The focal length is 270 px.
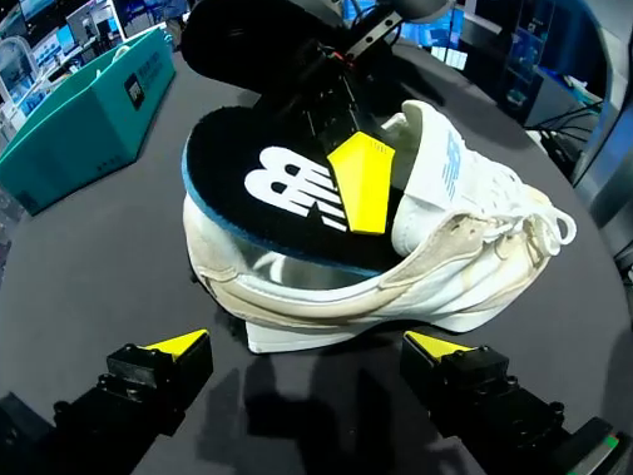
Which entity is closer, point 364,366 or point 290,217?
point 290,217

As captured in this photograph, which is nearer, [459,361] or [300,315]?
[459,361]

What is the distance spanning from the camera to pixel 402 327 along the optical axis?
0.593 ft

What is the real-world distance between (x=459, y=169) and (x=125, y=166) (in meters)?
0.405

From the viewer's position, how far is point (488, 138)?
29.4 cm

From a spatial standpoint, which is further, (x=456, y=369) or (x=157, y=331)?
(x=157, y=331)

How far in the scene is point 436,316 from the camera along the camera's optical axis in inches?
5.77

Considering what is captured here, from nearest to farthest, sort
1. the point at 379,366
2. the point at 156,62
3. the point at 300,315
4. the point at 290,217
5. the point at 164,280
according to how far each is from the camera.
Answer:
1. the point at 290,217
2. the point at 300,315
3. the point at 379,366
4. the point at 164,280
5. the point at 156,62

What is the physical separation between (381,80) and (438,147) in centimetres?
36.4

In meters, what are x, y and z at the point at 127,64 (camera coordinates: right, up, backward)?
(-0.293, 0.269, -0.264)

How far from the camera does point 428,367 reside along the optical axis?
0.260ft

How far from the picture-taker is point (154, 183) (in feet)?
0.910

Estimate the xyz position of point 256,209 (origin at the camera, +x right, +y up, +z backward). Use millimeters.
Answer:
(-19, 9, -82)

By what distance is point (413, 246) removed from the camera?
0.104m

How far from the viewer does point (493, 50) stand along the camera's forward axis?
174.8 centimetres

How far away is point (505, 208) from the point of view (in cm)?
11.2

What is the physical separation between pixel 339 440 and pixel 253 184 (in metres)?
0.168

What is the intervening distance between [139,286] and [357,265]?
0.214 meters

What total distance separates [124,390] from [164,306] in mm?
168

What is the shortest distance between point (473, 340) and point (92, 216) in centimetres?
44.6

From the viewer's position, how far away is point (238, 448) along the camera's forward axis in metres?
0.138

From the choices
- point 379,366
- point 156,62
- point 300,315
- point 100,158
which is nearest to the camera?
point 300,315

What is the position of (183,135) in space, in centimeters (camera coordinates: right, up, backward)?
(-18.9, 14.5, -32.4)
